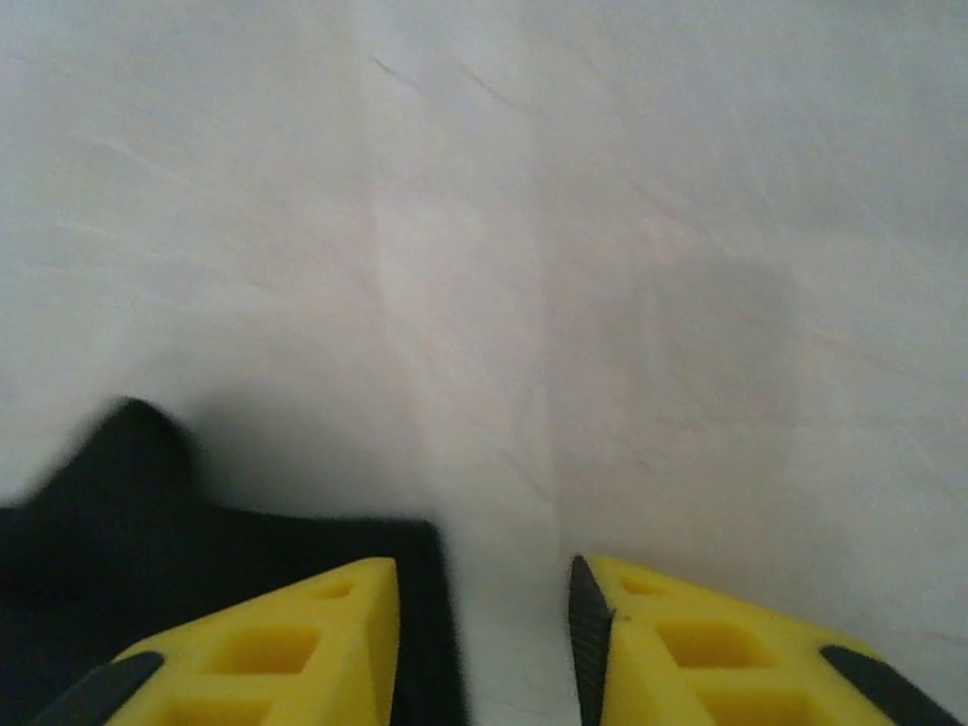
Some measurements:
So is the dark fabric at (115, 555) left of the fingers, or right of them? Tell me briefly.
To reach the dark fabric at (115, 555), the hand has to go left.
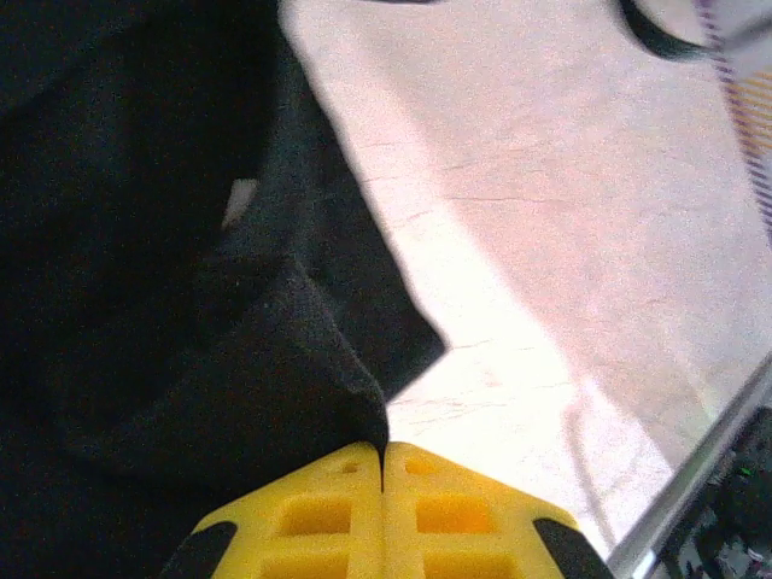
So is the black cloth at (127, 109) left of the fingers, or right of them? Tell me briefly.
To reach the black cloth at (127, 109), the hand has to go left.
